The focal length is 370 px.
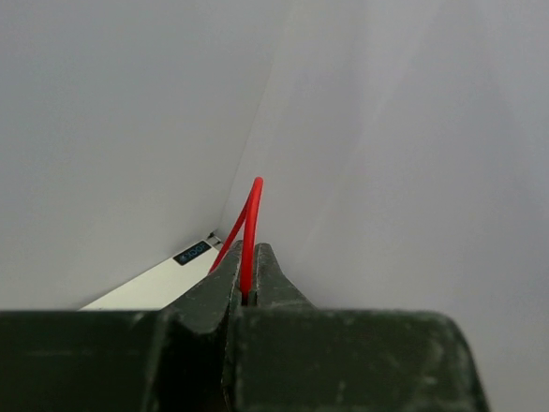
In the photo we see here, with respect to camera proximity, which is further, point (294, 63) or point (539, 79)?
point (294, 63)

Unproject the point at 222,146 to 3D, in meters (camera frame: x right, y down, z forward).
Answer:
(-0.113, -0.129, 0.800)

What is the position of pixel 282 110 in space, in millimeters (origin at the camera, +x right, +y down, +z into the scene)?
(17, -207, 804)

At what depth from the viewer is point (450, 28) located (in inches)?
23.72

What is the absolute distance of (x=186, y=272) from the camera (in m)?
0.856

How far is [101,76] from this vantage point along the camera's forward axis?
46.8 centimetres

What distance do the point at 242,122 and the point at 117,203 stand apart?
0.325 metres

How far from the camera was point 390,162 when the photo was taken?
0.721 meters

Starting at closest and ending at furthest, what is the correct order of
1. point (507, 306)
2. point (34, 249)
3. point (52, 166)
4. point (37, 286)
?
point (52, 166) < point (34, 249) < point (37, 286) < point (507, 306)

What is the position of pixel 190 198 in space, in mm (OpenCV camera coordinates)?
(-186, -16, 814)

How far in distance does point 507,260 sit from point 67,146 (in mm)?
743

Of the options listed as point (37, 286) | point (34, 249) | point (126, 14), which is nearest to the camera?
point (126, 14)

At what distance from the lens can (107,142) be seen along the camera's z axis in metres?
0.538

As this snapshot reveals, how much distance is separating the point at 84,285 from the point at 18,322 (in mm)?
736

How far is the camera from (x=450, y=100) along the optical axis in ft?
2.079

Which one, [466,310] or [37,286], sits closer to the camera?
[37,286]

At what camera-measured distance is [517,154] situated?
0.607 meters

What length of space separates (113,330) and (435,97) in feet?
2.323

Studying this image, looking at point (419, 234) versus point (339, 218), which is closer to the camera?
point (419, 234)

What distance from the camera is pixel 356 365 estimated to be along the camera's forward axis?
0.031m

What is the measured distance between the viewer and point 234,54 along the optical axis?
66.0 cm

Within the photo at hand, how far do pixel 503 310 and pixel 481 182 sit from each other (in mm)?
254

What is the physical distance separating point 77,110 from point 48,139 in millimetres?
52
